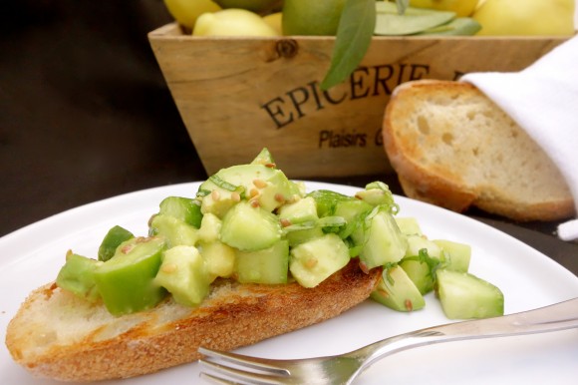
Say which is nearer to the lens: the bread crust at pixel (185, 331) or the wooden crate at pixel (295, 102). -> The bread crust.
